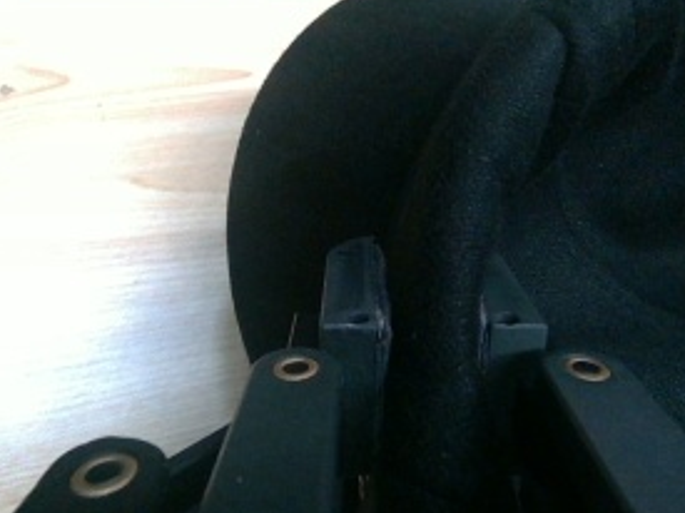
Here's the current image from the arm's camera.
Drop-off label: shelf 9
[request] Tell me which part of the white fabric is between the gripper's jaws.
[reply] The fabric isn't white but very dark, and a raised fold of it is between the jaws.
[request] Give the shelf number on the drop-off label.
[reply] The drop-off label says shelf 9.
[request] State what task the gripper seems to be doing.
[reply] Grasping a dark fabric item
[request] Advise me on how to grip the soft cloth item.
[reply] Pinch a raised fold gently
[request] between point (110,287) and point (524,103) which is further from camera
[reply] Point (110,287).
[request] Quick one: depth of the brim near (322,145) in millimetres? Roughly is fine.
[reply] 135 mm.
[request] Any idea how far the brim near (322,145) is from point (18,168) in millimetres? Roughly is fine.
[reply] 120 mm.
